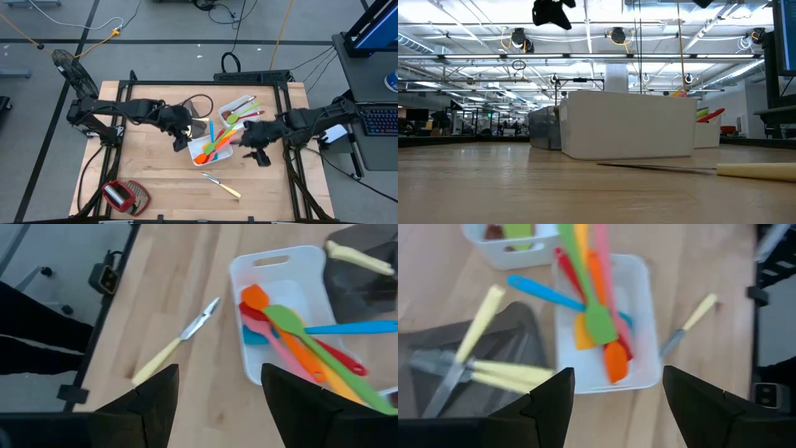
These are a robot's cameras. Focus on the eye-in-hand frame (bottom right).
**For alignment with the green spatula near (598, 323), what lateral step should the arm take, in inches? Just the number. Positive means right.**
-0.4

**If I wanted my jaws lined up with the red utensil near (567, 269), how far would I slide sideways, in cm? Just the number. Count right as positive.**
-5.4

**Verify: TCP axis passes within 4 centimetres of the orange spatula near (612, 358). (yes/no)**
no

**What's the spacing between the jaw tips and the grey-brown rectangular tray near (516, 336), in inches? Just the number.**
10.1

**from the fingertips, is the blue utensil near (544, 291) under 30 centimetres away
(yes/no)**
yes

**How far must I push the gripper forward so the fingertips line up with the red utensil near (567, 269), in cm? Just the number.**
19.8

